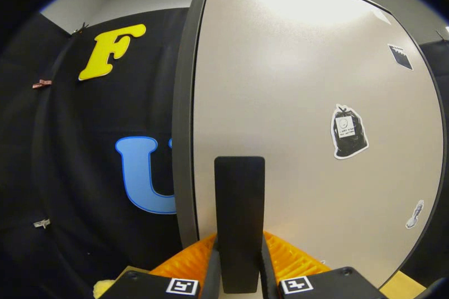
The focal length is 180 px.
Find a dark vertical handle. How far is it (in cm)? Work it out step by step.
Position in the image: (239, 170)
Endpoints: (216, 224), (263, 224)
Size in the image = 263 - 216 = 47 px
Real size ~ 2.8 cm
Depth = focal length * real size / size in the image = 180 * 2.8 / 47 = 10.7 cm
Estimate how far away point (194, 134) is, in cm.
12.7
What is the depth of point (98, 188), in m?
0.520
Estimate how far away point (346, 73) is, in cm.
13.2
